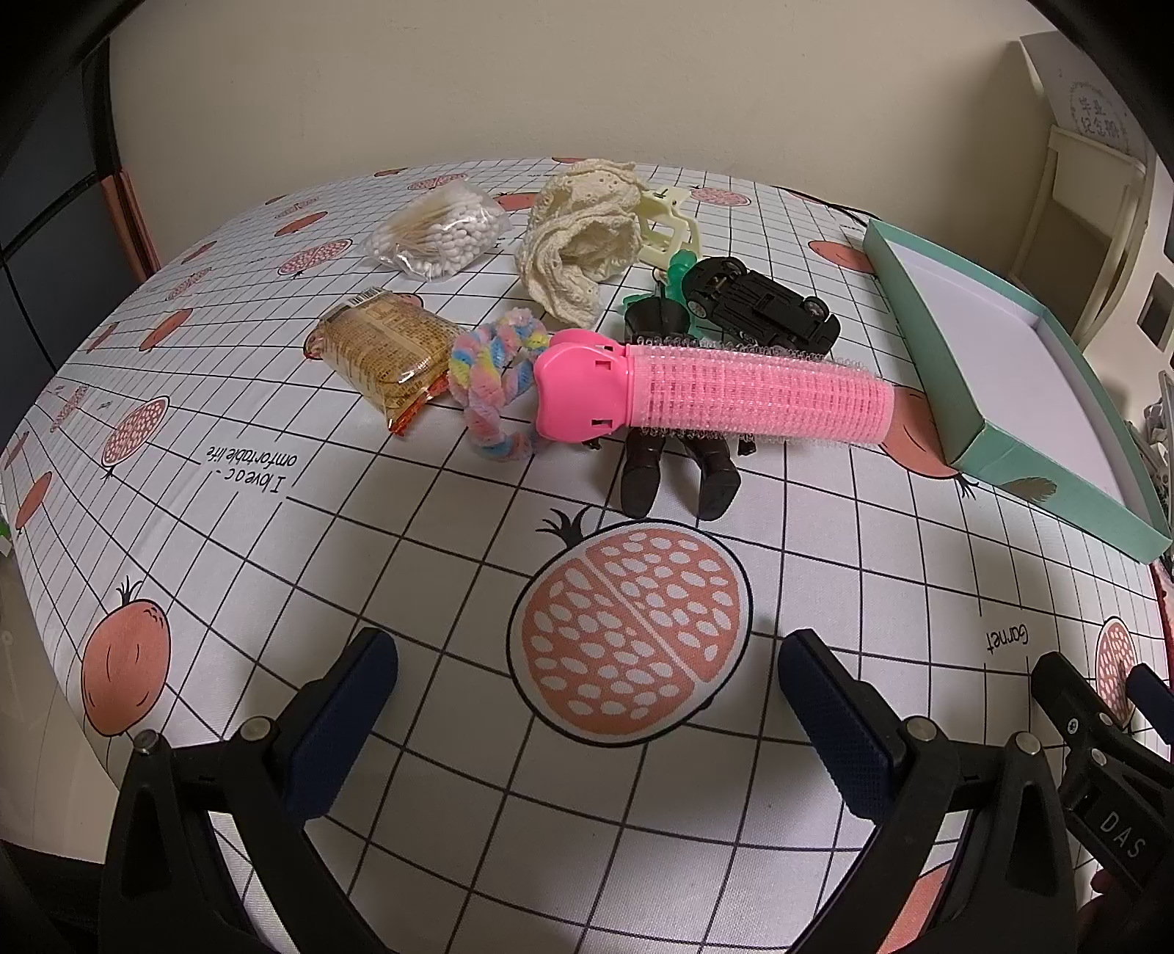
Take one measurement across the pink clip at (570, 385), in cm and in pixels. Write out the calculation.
Real span ≈ 2.4 cm
Endpoints: (537, 387), (630, 383)
Apparent span = √((630 - 537)² + (387 - 383)²) = 93 px
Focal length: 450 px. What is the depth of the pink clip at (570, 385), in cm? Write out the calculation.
Depth = focal length × real span / apparent span = 450 × 2.4 / 93 = 11.6 cm
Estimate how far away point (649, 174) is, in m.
0.403
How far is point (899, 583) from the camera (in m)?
0.123
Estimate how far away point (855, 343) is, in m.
0.204
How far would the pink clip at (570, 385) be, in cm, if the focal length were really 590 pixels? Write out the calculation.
Depth = focal length × real span / apparent span = 590 × 2.4 / 93 = 15.2 cm
